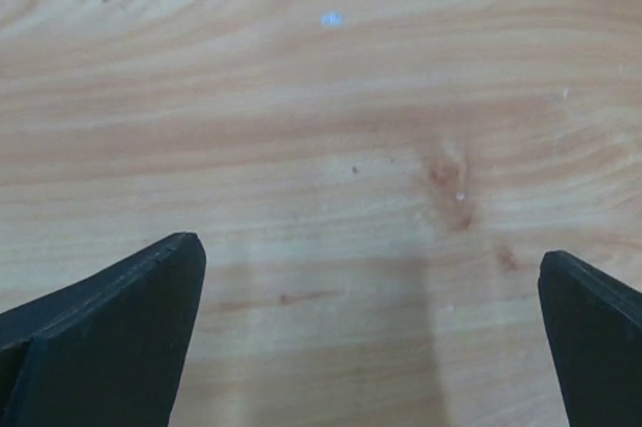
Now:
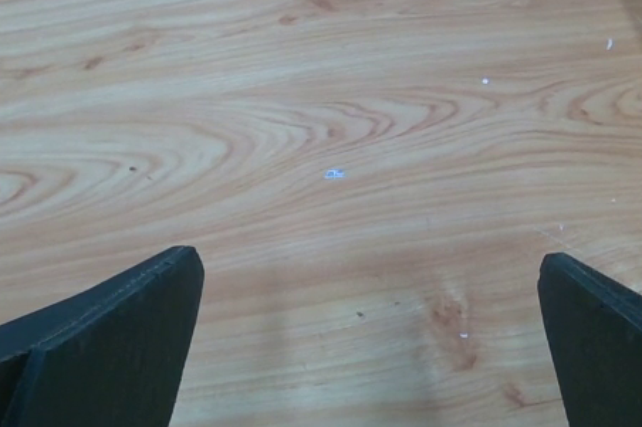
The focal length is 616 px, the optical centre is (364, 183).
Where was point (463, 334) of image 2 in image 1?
[460, 195]
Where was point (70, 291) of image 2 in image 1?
[41, 129]
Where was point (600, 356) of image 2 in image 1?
on the gripper
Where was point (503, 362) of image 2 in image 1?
[498, 225]
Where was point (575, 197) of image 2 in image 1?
[582, 63]
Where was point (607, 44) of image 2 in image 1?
out of view
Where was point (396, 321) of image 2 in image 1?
[392, 178]
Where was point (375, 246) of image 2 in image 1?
[373, 100]
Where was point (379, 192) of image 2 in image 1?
[379, 42]
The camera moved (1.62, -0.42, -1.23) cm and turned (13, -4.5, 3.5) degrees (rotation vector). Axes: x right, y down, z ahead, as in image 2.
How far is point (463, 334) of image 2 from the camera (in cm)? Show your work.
Same point in image 1: (460, 195)
Lens distortion: small
Corrected for the turn = (460, 195) rotated by (-13, 4.5, -3.5) degrees = (519, 331)
Parallax in x = 519 - 463 = 56 px
Pixels from centre = 519 - 364 = 155 px
Depth = (focal length · move right - pixels from centre · move ahead) / parallax = (616 · 1.62 - 155 · (-1.23)) / 56 = (997.92 - (-190.65)) / 56 = 1188.57 / 56 = 21.2 cm
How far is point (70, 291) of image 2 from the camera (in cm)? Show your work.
Same point in image 1: (41, 129)
Lens distortion: small
Corrected for the turn = (41, 129) rotated by (-13, 4.5, -3.5) degrees = (99, 287)
Parallax in x = 99 - 70 = 29 px
Pixels from centre = 99 - 364 = -265 px
Depth = (focal length · move right - pixels from centre · move ahead) / parallax = (616 · 1.62 - (-265) · (-1.23)) / 29 = (997.92 - 325.95) / 29 = 671.97 / 29 = 23.2 cm
